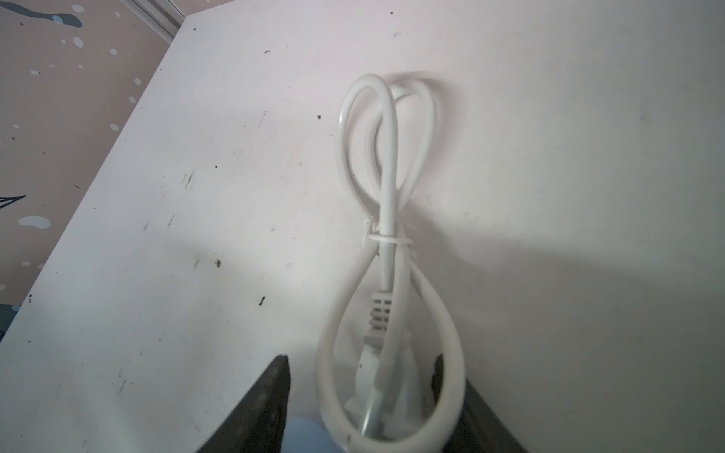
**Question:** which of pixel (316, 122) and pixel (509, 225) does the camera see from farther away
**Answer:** pixel (316, 122)

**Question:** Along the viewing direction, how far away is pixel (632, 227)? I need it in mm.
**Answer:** 85

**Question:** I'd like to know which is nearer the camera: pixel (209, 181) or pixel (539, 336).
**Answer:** pixel (539, 336)

